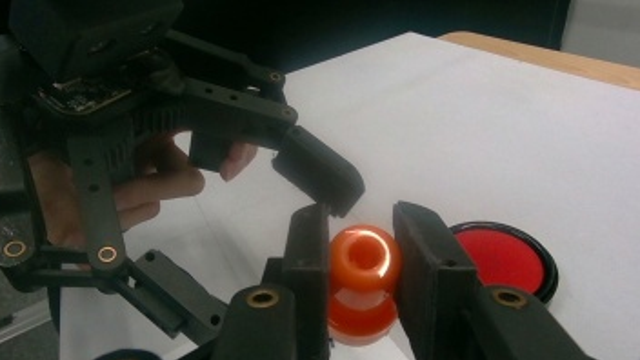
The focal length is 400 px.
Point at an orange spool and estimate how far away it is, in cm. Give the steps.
Position in the image: (366, 255)
Edges: (363, 345), (367, 226)
Size in the image = √((367 - 363)² + (345 - 226)²) = 119 px
Actual size ≈ 2.9 cm
Distance from the camera = focal length × actual size / size in the image = 400 × 2.9 / 119 = 9.7 cm
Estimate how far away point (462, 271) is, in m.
0.073
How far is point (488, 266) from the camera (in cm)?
21.2
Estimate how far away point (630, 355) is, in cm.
17.5
